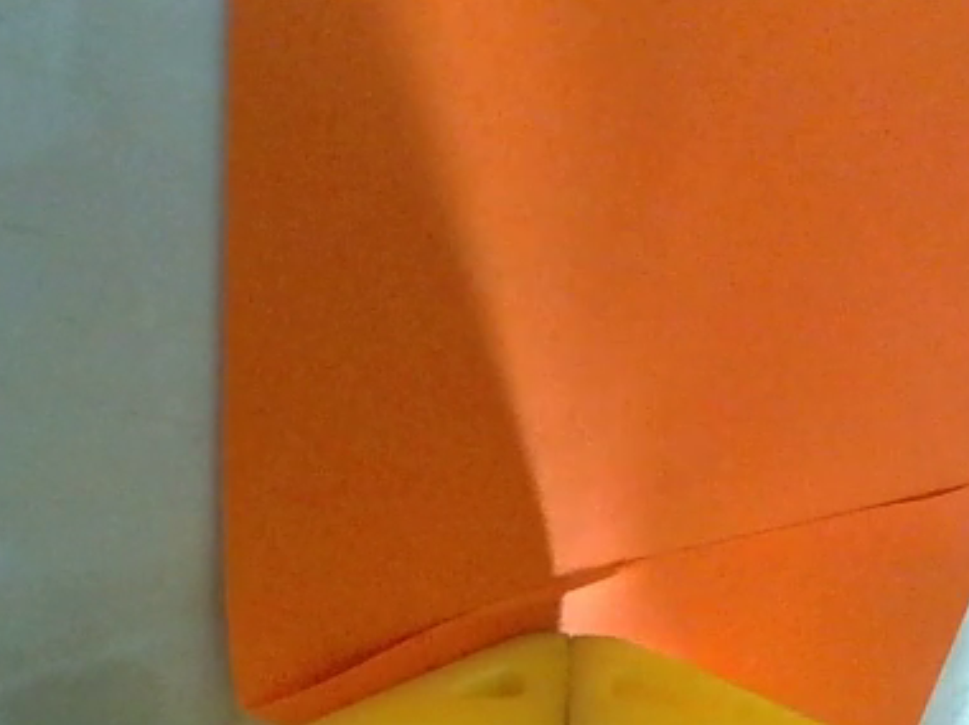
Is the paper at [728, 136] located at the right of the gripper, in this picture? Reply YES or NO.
YES
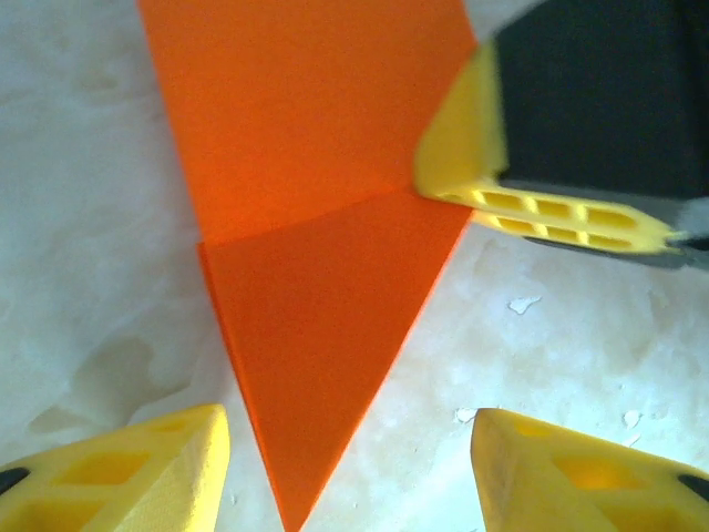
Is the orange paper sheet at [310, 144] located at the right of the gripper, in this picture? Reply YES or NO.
NO
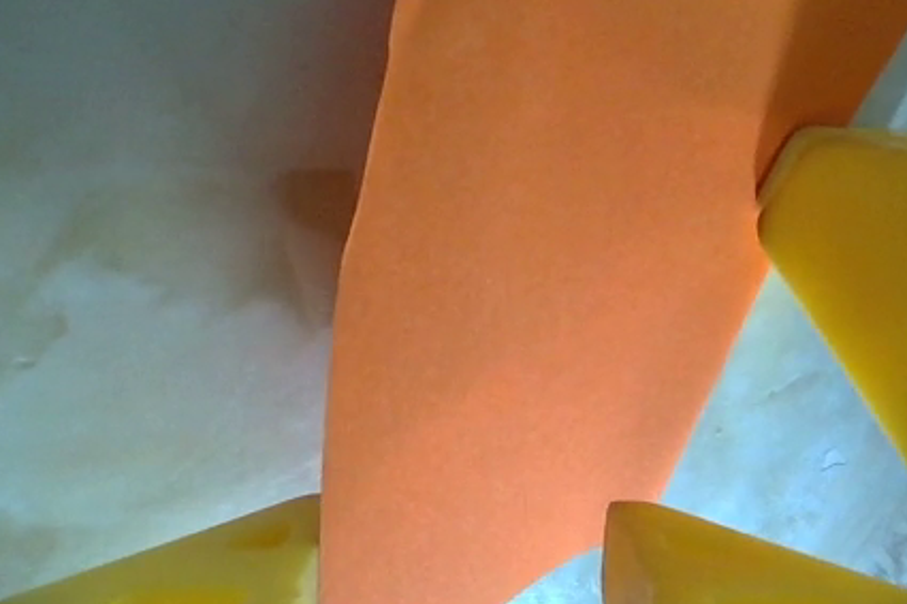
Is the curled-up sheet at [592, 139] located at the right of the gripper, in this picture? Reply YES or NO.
YES
